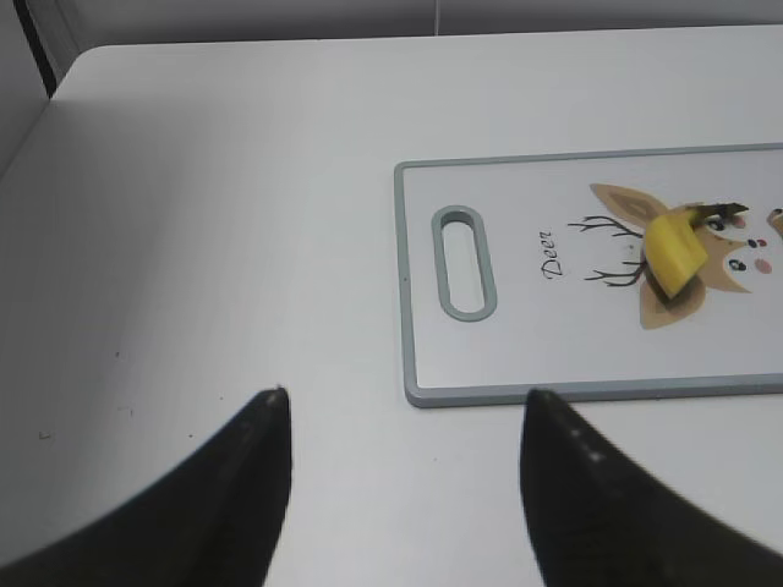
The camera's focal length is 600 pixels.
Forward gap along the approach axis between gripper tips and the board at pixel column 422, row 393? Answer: 8.8 in
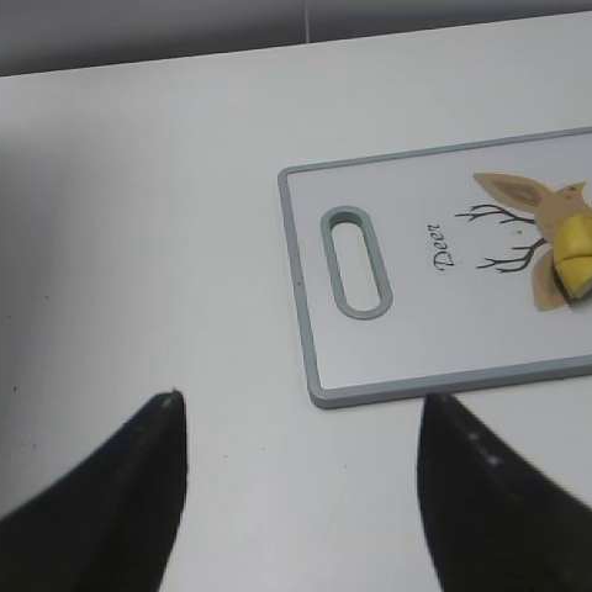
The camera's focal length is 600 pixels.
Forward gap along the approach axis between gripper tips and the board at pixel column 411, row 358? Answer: 9.8 in
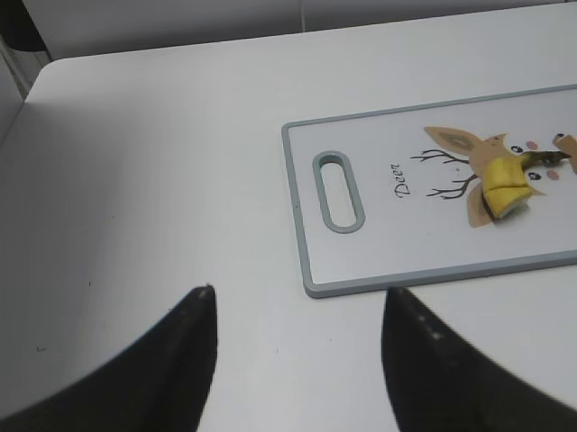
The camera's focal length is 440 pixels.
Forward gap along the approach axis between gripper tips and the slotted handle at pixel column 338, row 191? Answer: 12.8 in
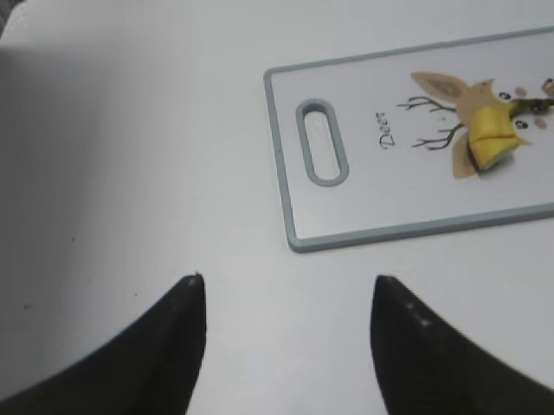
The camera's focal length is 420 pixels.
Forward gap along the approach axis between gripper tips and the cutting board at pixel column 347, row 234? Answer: 8.8 in
